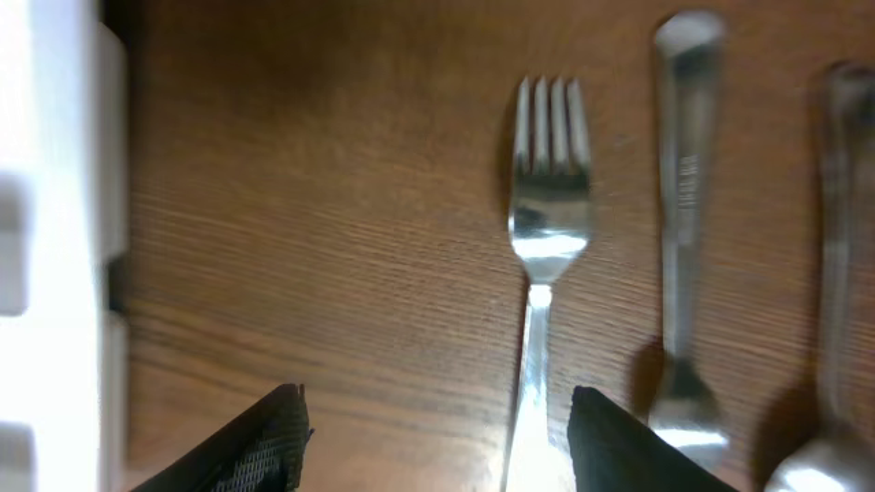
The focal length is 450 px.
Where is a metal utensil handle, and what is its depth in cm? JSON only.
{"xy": [691, 67], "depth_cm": 14.9}
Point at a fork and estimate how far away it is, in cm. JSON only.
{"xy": [551, 209], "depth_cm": 15.0}
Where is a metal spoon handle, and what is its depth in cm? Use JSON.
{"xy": [849, 129], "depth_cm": 15.2}
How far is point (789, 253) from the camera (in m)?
0.161
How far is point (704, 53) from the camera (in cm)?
14.8
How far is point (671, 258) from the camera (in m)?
0.162
